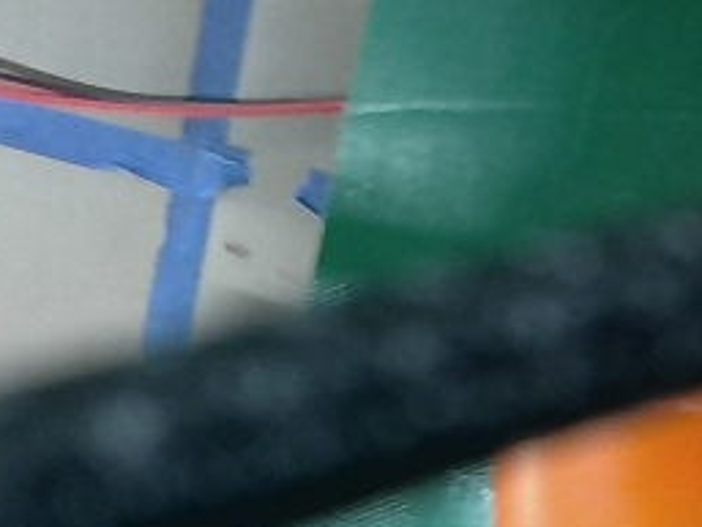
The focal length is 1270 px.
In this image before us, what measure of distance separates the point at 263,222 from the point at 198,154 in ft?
0.063

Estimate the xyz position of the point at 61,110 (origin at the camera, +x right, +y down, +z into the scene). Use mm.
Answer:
(-59, -32, 272)

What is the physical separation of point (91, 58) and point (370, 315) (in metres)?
0.122

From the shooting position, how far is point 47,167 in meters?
0.276

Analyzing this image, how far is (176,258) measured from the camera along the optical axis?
0.891 ft

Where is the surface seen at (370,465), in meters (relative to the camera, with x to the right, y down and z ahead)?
(0.003, 0.026, 0.162)

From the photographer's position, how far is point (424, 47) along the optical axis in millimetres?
176

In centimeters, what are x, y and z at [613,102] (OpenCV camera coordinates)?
(3.6, -2.2, 17.0)

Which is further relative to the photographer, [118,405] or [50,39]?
[50,39]

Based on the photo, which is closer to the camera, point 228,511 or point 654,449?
point 654,449

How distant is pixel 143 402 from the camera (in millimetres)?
163

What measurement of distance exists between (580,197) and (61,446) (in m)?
0.074

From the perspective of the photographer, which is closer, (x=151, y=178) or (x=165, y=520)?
(x=165, y=520)

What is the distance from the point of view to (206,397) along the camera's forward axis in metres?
0.163

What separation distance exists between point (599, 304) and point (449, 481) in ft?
0.131

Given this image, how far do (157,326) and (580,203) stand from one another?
0.415 feet

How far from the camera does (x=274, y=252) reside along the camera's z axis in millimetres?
265

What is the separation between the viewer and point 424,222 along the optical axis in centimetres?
18.0

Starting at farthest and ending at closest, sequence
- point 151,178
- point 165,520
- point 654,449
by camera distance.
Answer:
point 151,178 > point 165,520 > point 654,449

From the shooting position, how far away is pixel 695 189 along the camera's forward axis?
0.554ft

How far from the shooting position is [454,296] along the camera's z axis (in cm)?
17.0

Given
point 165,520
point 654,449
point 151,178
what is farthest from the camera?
point 151,178
